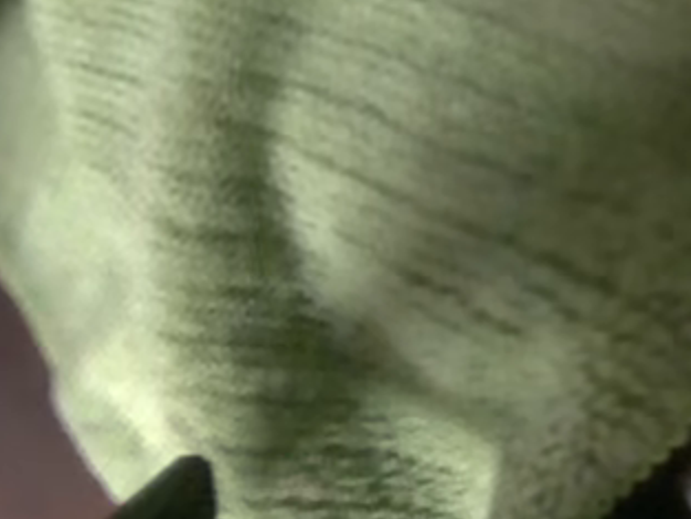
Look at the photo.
Question: Range to the point at (586, 146)? Answer in a sentence.
Answer: From the viewpoint of this photo, the point at (586, 146) is 7.4 cm away.

Question: Distance, the point at (630, 486) to the point at (568, 241)? Answer in a sentence.
Answer: The distance of the point at (630, 486) from the point at (568, 241) is about 2.9 cm.

Question: Give me the depth of the point at (321, 387). Answer in a sentence.
Answer: In this image, the depth of the point at (321, 387) is roughly 10.3 cm.

Question: Give me the depth of the point at (62, 429). Answer in a sentence.
Answer: Seen from the camera, the point at (62, 429) lies at a depth of 22.1 cm.

Question: The point at (630, 486) is how far from the camera? Answer in a sentence.
Answer: The point at (630, 486) has a depth from the camera of 8.0 cm.

Question: How far from the point at (625, 62) is the point at (321, 387)? Answer in a sentence.
Answer: A straight line from the point at (321, 387) to the point at (625, 62) would be 6.0 cm long.

Question: Less than 10 cm between the lens and the point at (625, 62)? Answer yes or no.
Answer: yes

